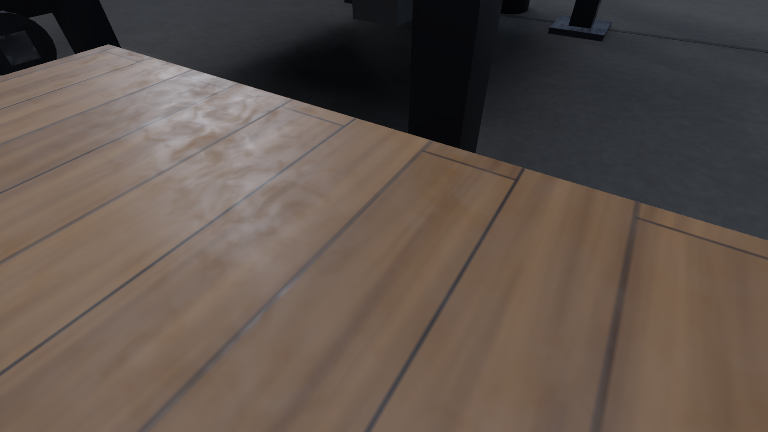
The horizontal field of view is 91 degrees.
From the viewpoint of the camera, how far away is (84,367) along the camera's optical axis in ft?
0.66

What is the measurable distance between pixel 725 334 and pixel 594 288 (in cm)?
6.8

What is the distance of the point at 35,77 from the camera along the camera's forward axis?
0.49 metres

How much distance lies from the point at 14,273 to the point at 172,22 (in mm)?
4315

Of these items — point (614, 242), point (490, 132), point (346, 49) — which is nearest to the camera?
point (614, 242)

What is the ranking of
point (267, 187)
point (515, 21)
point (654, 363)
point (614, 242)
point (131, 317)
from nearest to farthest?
point (654, 363) → point (131, 317) → point (614, 242) → point (267, 187) → point (515, 21)

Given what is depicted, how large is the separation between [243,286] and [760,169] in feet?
7.92

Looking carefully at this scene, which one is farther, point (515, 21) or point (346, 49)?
point (515, 21)

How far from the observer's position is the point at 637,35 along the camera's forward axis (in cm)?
322.0

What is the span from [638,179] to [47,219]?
2.02m

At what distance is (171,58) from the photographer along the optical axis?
293.1 cm

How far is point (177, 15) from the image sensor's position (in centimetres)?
384.4

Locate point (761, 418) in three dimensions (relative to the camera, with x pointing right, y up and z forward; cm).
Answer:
(17.9, -9.6, 17.8)

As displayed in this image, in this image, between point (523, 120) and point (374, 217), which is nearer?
point (374, 217)

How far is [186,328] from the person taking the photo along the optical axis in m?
0.22

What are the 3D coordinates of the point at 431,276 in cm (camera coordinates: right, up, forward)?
(3.1, -3.9, 24.3)

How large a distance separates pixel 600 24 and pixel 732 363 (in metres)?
3.95

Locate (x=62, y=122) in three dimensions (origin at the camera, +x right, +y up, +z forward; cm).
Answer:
(-34.4, 10.0, 40.2)

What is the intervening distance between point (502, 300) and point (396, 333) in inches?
2.70

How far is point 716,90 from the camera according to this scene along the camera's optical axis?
2400 millimetres

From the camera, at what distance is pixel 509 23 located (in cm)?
351.6

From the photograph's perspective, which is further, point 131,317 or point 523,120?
point 523,120

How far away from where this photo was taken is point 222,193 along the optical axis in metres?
0.31
